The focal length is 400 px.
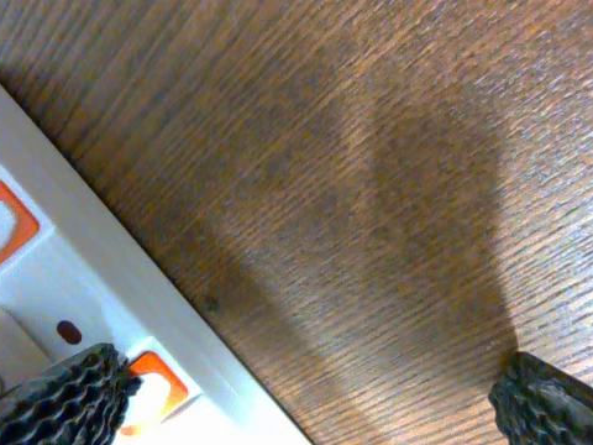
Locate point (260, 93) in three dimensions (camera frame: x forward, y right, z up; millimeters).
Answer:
(93, -8, 30)

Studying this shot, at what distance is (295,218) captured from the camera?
0.100 m

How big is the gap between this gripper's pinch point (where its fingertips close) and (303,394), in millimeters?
28

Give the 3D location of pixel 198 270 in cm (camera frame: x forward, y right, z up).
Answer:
(11.4, -2.7, -1.3)

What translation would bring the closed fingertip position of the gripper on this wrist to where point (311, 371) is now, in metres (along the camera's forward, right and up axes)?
(0.019, 0.000, -0.008)

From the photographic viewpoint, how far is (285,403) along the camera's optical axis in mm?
121

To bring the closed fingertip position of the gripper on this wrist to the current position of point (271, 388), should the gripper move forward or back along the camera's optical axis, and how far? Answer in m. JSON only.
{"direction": "forward", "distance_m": 0.025}

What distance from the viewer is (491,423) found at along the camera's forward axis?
0.102 m

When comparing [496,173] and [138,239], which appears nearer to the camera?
[496,173]

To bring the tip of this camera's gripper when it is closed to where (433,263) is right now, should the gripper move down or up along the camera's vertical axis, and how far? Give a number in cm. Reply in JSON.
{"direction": "up", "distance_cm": 2.5}

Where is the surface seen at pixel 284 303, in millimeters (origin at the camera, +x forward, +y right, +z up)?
(110, -3, -22)

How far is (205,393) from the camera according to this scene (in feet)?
0.334

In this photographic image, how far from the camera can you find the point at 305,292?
10.6 centimetres

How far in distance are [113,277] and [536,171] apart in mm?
100

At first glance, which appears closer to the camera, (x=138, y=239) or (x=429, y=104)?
(x=429, y=104)

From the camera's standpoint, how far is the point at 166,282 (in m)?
0.113

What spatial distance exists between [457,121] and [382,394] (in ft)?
0.245

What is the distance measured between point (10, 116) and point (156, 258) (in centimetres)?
5.1

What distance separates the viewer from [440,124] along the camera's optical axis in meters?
0.083

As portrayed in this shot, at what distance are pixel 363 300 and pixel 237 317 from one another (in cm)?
3.7

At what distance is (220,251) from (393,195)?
49 mm

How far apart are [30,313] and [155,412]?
0.039 m

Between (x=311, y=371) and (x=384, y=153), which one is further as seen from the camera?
(x=311, y=371)

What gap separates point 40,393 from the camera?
0.072 meters

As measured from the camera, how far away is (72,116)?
11.0cm
